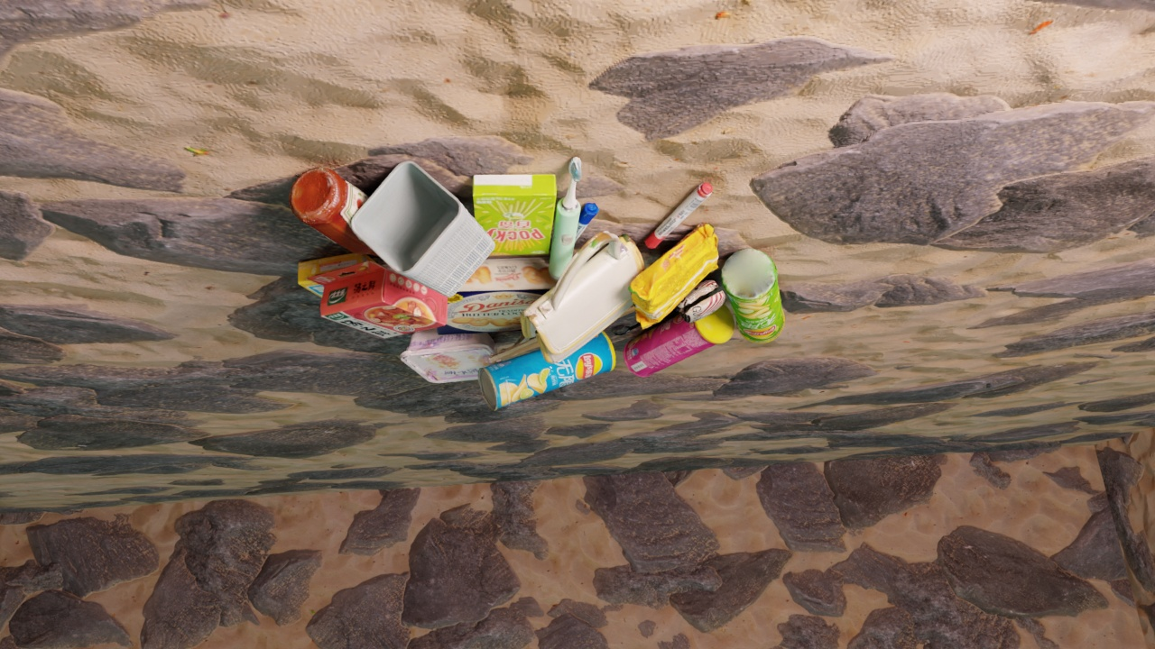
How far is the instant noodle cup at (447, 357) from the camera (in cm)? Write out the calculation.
Edge pixels: (400, 354), (490, 359)
Actual size across the view ~ 14.1 cm
Size in the image = sqrt((490 - 400)**2 + (359 - 354)**2) = 90 px
Focal length ~ 830 px
Distance = focal length * actual size / size in the image = 830 * 14.1 / 90 = 130.0 cm
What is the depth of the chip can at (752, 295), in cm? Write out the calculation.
Edge pixels: (744, 248), (760, 342)
Actual size across the view ~ 13.2 cm
Size in the image = sqrt((760 - 744)**2 + (342 - 248)**2) = 95 px
Distance = focal length * actual size / size in the image = 830 * 13.2 / 95 = 115.3 cm
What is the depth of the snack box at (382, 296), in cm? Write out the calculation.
Edge pixels: (298, 272), (446, 323)
Actual size across the view ~ 18.7 cm
Size in the image = sqrt((446 - 298)**2 + (323 - 272)**2) = 157 px
Distance = focal length * actual size / size in the image = 830 * 18.7 / 157 = 98.9 cm
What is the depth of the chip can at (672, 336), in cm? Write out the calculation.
Edge pixels: (625, 362), (732, 315)
Actual size across the view ~ 18.5 cm
Size in the image = sqrt((732 - 625)**2 + (362 - 315)**2) = 117 px
Distance = focal length * actual size / size in the image = 830 * 18.5 / 117 = 131.2 cm
